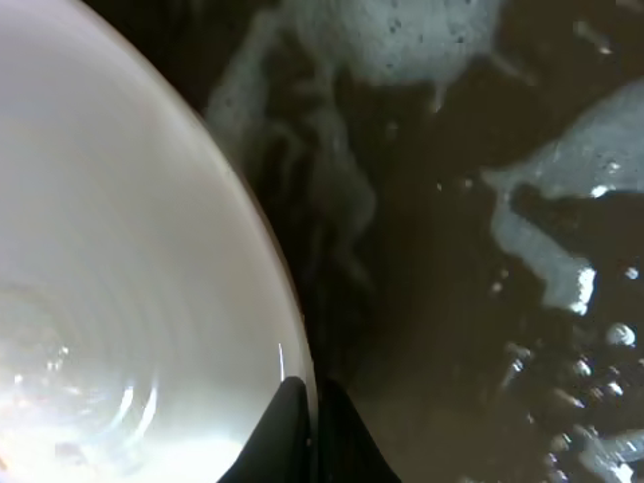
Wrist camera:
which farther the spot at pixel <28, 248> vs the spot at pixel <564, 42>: The spot at pixel <28, 248>.
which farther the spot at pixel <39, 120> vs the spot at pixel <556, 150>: The spot at pixel <39, 120>.
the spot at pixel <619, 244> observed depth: 77 mm.
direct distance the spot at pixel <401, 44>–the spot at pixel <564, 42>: 26 mm.
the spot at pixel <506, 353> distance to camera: 88 mm.
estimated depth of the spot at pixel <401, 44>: 77 mm.
